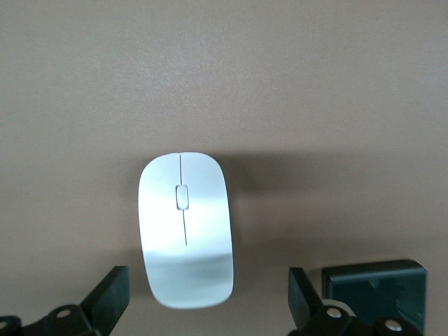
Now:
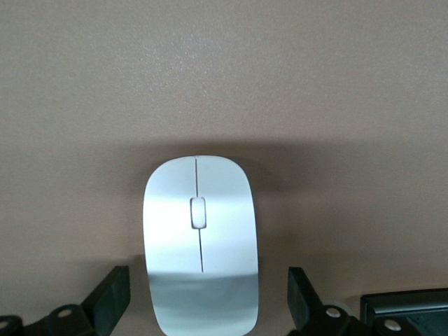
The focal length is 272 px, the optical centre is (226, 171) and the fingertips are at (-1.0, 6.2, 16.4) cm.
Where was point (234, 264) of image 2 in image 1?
[212, 242]
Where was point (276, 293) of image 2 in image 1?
[250, 270]
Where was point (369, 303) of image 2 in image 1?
[327, 273]
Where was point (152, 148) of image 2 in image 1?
[145, 148]
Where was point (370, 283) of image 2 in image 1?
[329, 258]
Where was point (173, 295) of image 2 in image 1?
[165, 268]
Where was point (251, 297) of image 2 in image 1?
[227, 271]
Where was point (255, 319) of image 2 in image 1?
[231, 289]
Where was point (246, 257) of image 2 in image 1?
[221, 236]
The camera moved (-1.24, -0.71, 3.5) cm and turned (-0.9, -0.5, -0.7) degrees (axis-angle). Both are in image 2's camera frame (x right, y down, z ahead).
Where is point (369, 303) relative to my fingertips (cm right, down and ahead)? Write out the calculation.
Match in image 1: (327, 273)
Lens distortion: small
Corrected for the turn = (327, 273) rotated by (0.9, 0.5, 0.7) degrees = (328, 270)
Shift in x = 328 - 369 = -41 px
Pixels from centre = 328 - 226 = 102 px
Depth = (focal length * move right - pixels from centre * move ahead) / shift = (272 * (-1.24) - 102 * 3.5) / (-41) = (-337.28 - 357) / (-41) = -694.28 / (-41) = 16.9 cm
Right of the camera ~ 9.0 cm
Down from the camera ~ 8.3 cm
Offset = (right, down, depth) - fingertips = (9.0, 8.3, 16.9) - (-1.0, 6.2, 16.4) = (10.0, 2.1, 0.5) cm
Would closing now pinch that exact spot? no
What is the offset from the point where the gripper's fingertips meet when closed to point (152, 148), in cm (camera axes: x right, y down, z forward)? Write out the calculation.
Match in image 1: (145, 148)
Lens distortion: small
Corrected for the turn = (145, 148) rotated by (0.9, 0.5, 0.7) degrees = (148, 143)
Shift in y = 143 - 148 = -5 px, too small to triangulate
Depth ~ 14.9 cm
Right of the camera = (x - centre x) * depth / focal length = (152 - 226) * 14.9 / 272 = -4.1 cm
Down from the camera = (y - centre y) * depth / focal length = (148 - 171) * 14.9 / 272 = -1.3 cm
Offset = (right, down, depth) - fingertips = (-4.1, -1.3, 14.9) - (-1.0, 6.2, 16.4) = (-3.1, -7.5, -1.5) cm
Would closing now pinch that exact spot? no
